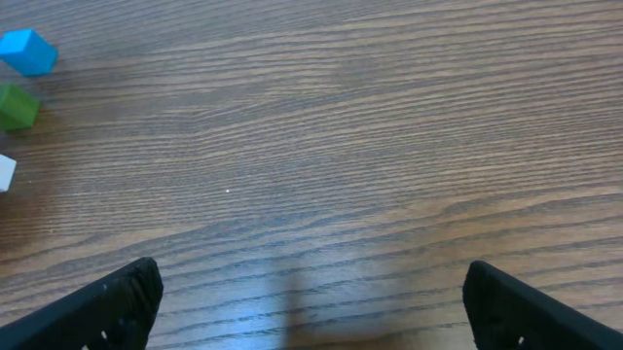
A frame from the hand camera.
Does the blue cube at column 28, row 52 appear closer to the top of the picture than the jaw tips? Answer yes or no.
Yes
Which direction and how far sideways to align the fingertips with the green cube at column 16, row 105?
23.7 cm left
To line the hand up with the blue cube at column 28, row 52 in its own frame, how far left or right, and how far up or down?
24.8 cm left, 4.0 cm up
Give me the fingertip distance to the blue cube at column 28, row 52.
33.2 cm
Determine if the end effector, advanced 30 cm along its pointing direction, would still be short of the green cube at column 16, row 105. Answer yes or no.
No
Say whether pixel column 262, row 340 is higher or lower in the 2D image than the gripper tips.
Lower
